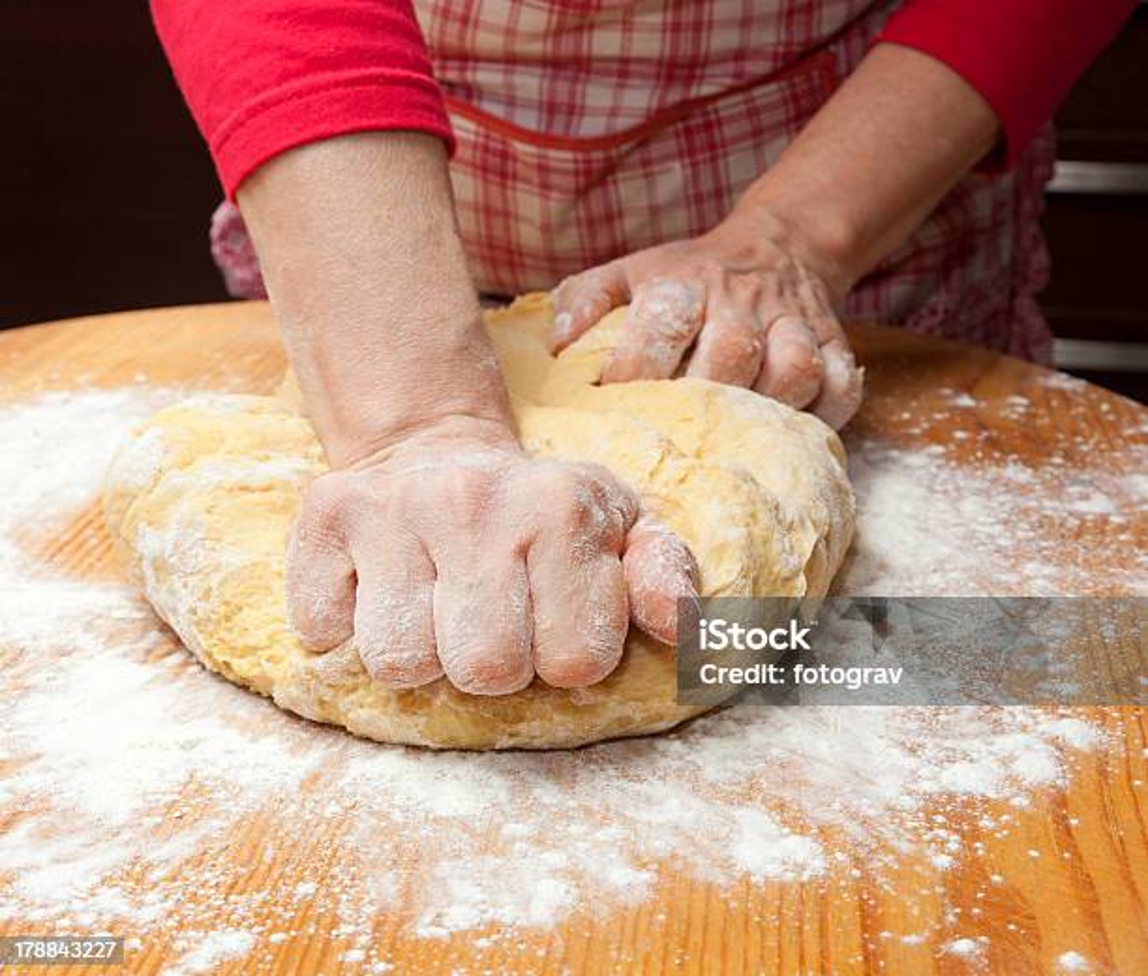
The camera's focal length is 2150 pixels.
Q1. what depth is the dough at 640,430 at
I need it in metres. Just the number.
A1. 0.547

